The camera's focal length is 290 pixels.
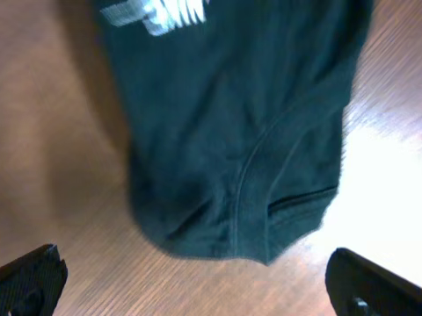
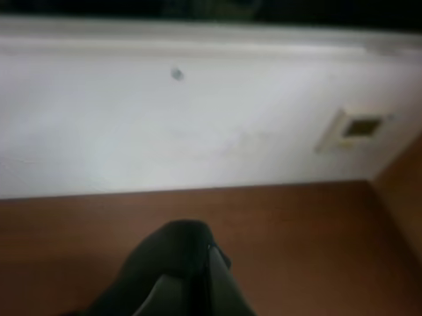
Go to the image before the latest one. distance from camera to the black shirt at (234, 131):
15 centimeters
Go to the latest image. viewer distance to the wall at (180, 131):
56 centimeters
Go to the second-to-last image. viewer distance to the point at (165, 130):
15 centimeters
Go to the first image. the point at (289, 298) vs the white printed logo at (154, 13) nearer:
the white printed logo at (154, 13)
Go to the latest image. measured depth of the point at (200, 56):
44 centimeters
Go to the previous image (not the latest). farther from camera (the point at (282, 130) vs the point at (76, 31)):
the point at (282, 130)
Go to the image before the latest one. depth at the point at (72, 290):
15 centimeters
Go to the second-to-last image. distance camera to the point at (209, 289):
16 centimeters
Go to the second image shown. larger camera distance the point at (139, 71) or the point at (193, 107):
the point at (193, 107)
